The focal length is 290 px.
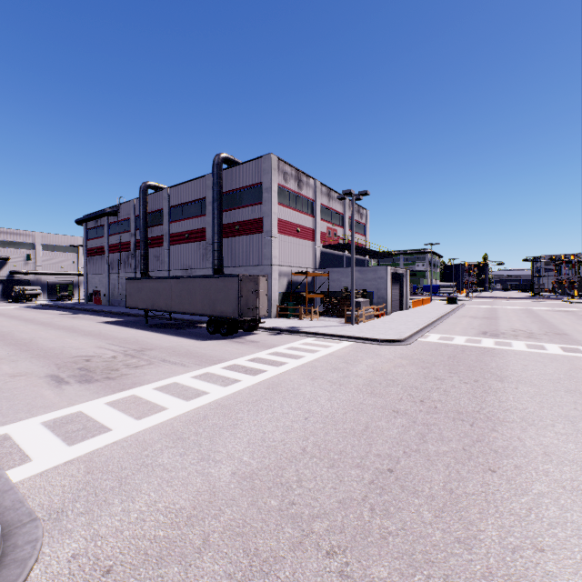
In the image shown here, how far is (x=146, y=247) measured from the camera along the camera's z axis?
1423 inches

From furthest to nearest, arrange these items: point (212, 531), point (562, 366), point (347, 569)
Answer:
point (562, 366), point (212, 531), point (347, 569)

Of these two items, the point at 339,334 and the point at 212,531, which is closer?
the point at 212,531

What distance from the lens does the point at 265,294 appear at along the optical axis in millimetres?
19812

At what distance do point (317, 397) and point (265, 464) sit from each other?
3.40 meters

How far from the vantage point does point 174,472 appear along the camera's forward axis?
5.14 metres

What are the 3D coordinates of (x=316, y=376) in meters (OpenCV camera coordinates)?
(0.90, 3.09, 10.48)

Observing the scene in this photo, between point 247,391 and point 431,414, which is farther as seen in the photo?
point 247,391

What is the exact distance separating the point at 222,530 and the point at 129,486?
1944 millimetres

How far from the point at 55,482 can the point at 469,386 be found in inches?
426

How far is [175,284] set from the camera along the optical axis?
2214 cm

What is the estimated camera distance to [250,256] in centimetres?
2809

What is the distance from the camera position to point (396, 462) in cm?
542

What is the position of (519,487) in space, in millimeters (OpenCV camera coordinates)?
(3718, 3200, 4730)

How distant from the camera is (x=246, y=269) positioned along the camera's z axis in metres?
28.4

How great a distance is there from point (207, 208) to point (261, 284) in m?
16.0

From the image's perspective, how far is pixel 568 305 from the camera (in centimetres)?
4656

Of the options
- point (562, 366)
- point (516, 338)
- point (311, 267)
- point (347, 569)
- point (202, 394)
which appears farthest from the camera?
point (311, 267)

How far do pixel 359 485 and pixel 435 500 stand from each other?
113 centimetres

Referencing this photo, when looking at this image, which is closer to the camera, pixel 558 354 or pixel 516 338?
pixel 558 354

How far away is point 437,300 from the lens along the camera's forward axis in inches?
2405

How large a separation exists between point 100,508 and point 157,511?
88 cm

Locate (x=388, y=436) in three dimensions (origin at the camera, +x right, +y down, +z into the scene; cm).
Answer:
(214, 317, 636)
